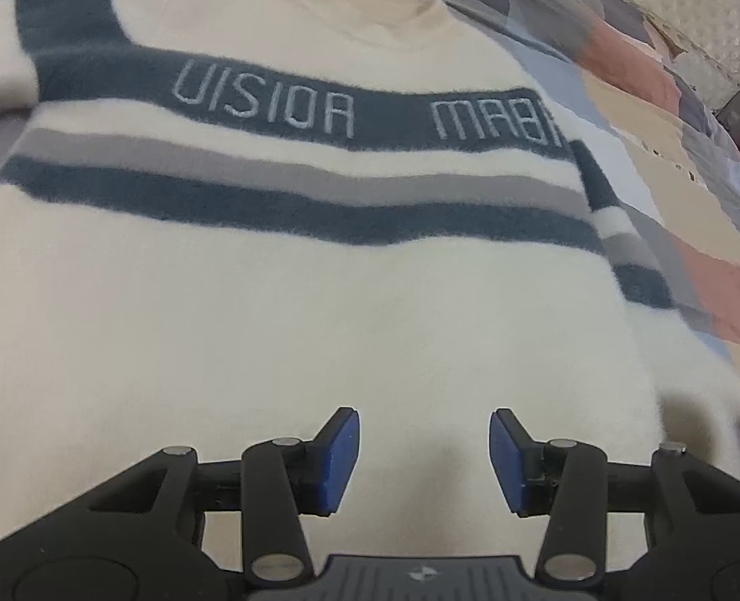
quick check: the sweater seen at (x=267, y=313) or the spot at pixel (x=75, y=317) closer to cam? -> the spot at pixel (x=75, y=317)
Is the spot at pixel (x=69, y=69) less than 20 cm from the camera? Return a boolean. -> false
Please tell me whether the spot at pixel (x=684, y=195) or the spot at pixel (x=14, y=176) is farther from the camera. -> the spot at pixel (x=684, y=195)
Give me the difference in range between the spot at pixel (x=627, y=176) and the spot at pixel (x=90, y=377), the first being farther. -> about 37.8 cm
